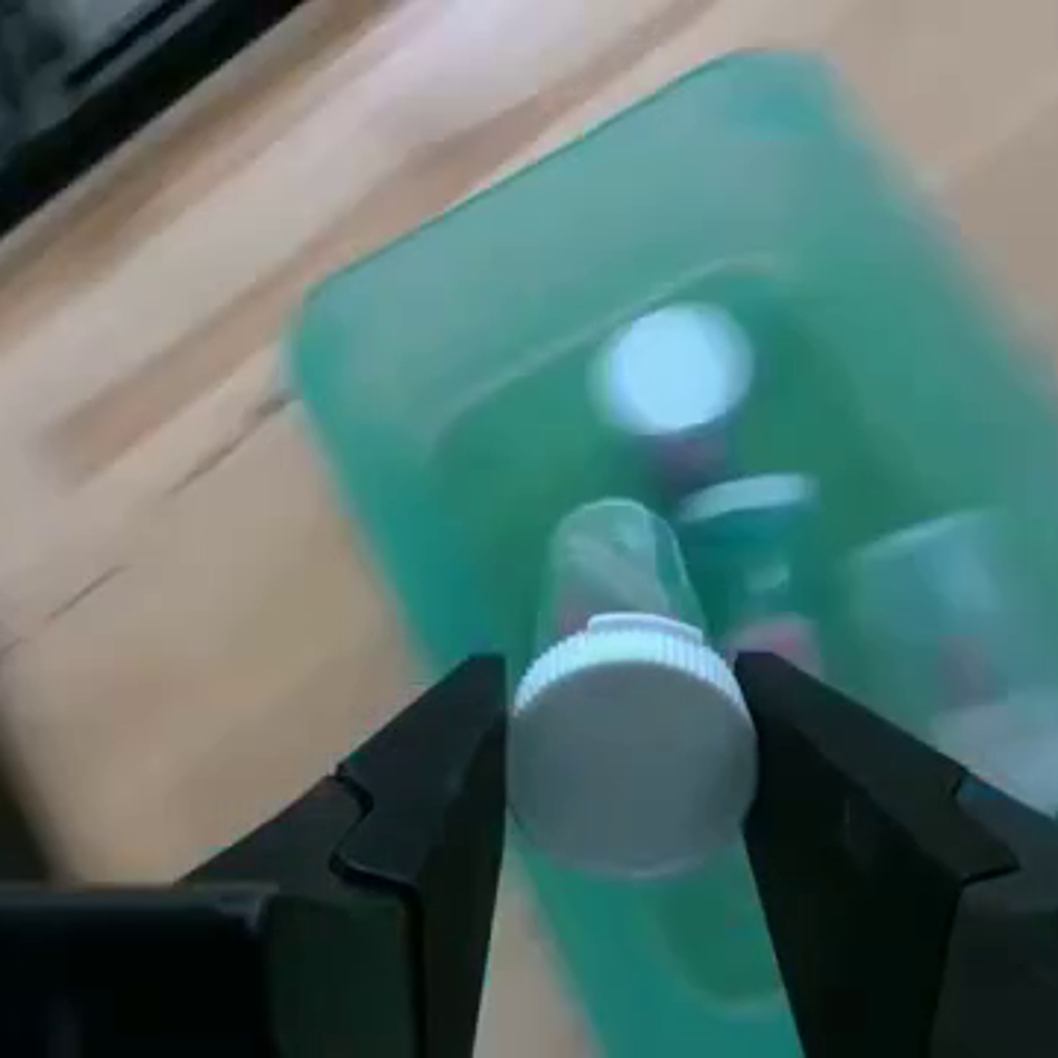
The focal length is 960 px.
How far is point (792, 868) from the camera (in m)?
0.087
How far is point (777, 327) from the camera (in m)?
0.265
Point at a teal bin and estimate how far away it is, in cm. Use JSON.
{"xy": [730, 204], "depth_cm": 27.7}
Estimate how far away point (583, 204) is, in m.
0.285
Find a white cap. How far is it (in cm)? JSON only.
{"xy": [633, 768], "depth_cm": 9.3}
